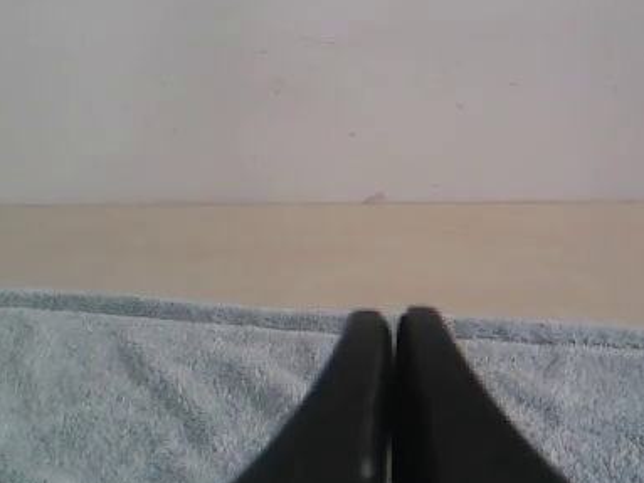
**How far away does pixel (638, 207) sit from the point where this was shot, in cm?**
64.8

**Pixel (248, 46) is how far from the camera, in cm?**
69.2

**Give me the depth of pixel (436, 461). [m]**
0.080

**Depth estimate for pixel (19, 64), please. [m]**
0.774

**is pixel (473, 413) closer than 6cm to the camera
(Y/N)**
N

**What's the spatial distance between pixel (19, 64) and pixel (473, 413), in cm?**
76.5

